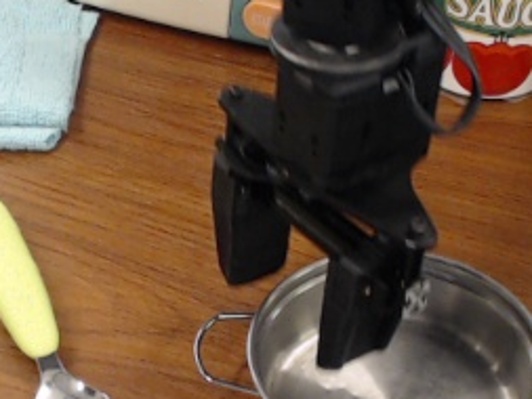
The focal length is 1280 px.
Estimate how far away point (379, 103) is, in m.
0.393
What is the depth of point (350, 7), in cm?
36.6
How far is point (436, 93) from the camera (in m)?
0.406
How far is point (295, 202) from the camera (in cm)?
42.9
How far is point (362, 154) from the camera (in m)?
0.402
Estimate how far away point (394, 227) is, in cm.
38.5
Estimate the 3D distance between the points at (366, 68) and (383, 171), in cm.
4.5
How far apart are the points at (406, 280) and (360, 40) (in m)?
0.075
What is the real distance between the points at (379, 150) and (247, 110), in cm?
5.4
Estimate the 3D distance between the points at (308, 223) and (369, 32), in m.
0.077
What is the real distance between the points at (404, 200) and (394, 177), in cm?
1.3
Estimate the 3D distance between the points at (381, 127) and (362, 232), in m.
0.035
